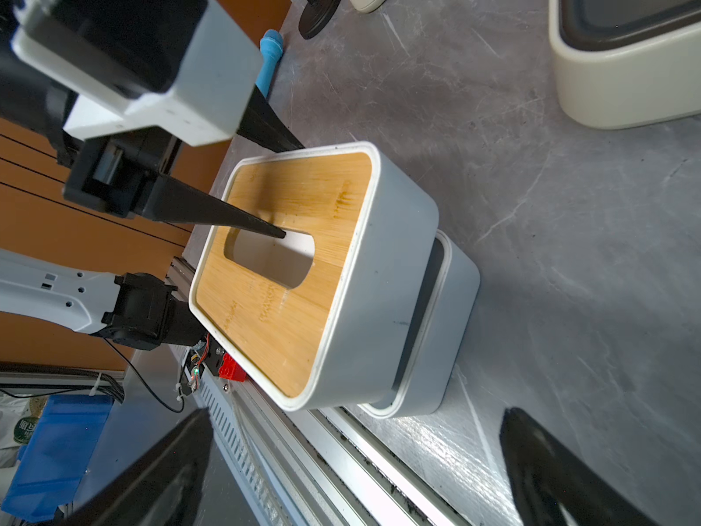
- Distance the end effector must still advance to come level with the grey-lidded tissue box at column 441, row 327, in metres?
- 0.098m
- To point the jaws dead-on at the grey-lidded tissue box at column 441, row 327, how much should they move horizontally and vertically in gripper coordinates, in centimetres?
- 5.6cm to the right, 4.3cm down
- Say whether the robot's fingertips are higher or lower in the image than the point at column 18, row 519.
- higher
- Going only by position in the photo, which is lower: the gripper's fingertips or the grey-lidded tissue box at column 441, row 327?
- the gripper's fingertips
